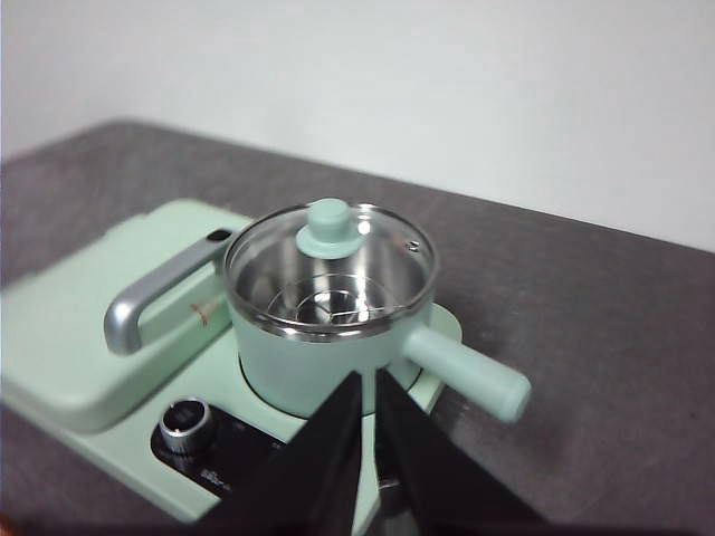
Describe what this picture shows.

A mint-green pot with a clear lid sits on a matching appliance with a knob and a silver handle, on a dark surface in front of a pale wall, with dark gripper fingers at the bottom.

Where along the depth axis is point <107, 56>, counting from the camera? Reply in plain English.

It's 99.3 cm away.

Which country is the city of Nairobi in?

Kenya

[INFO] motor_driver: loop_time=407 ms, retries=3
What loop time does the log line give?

407 ms

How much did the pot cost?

I can't tell its price from the photo.

